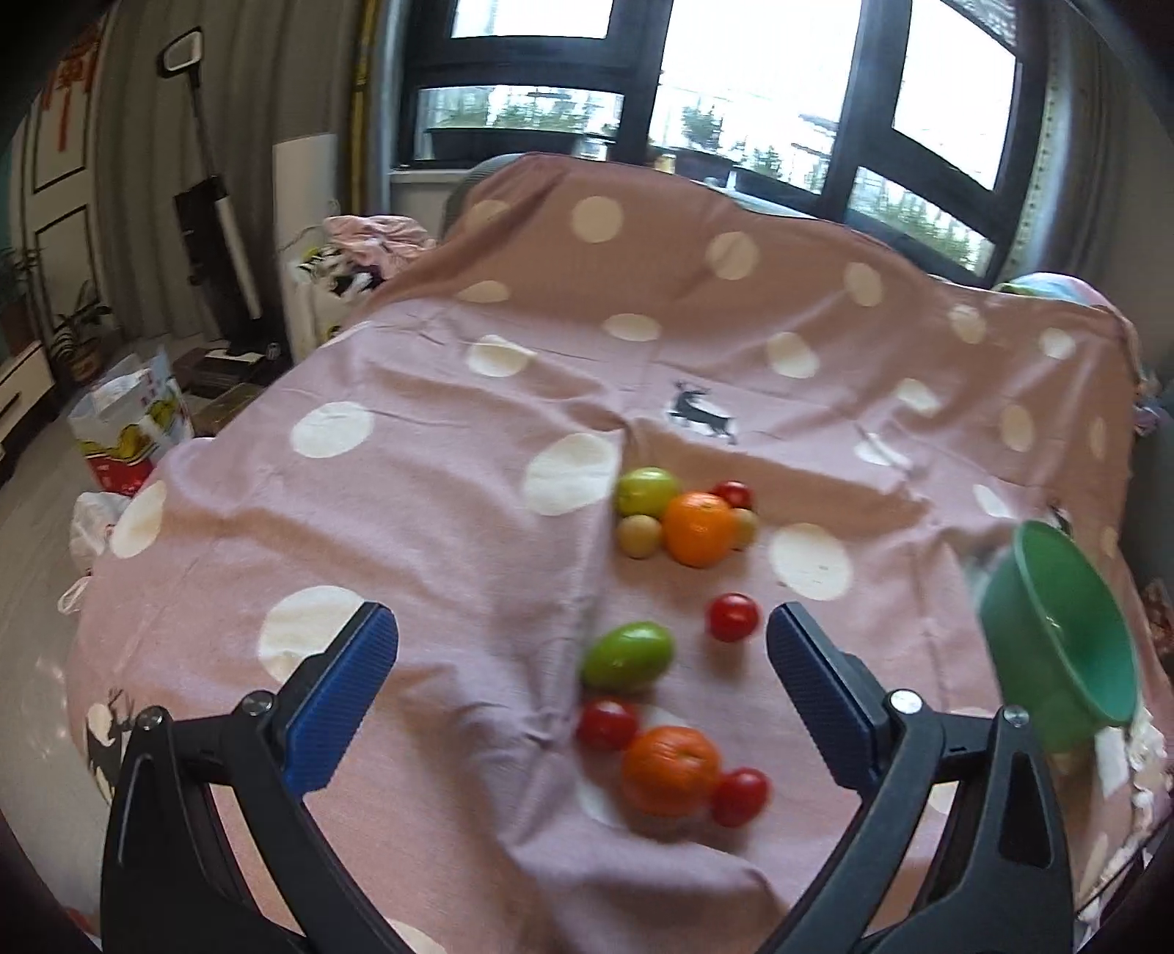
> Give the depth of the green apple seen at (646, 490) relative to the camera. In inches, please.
That's 10.9 in.
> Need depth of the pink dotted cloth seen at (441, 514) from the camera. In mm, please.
Estimated at 269 mm.
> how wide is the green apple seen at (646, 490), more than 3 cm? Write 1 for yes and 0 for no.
1
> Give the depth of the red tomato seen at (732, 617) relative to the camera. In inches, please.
Around 8.7 in.
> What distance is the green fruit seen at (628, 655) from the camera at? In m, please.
Roughly 0.192 m from the viewpoint.
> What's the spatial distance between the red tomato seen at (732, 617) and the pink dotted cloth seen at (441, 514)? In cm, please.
Approximately 18.1 cm.
